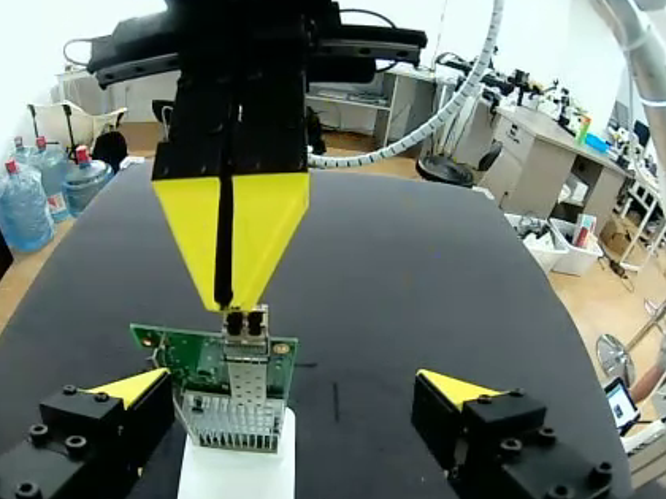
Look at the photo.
Q1. In the actual world, the green circuit board at (183, 350) is how far from the small optical module at (240, 325) in metres? Format: JSON
A1. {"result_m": 0.03}

Q2. How far is the network port at (248, 361) from where the picture was taken in metres? Format: JSON
A2. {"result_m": 0.12}

Q3. What's the depth of the green circuit board at (183, 350) in this frame in metres? Format: JSON
A3. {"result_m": 0.12}

